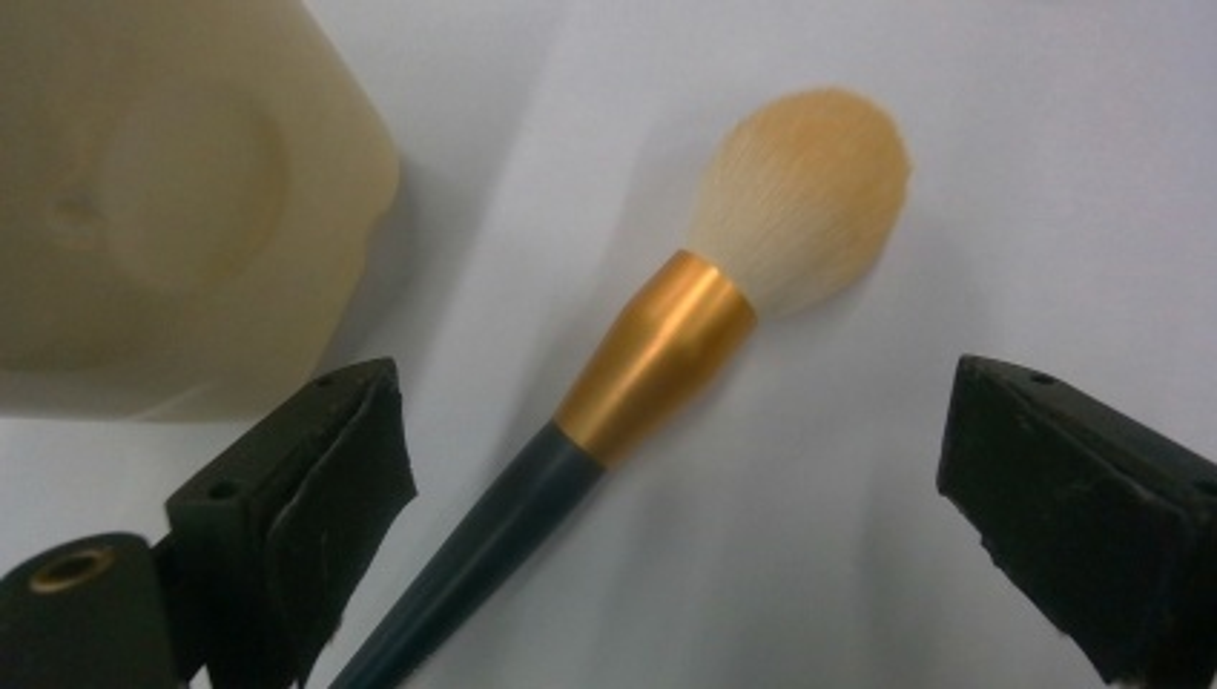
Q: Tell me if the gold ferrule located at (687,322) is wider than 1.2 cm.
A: Yes.
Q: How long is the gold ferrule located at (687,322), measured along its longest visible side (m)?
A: I'd put the gold ferrule located at (687,322) at 0.045 m.
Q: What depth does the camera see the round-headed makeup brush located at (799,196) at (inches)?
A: Somewhere near 4.7 in.
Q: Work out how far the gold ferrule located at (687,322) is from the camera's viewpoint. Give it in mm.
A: Roughly 127 mm.
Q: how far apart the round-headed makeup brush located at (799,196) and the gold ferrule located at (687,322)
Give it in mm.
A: About 33 mm, straight-line.
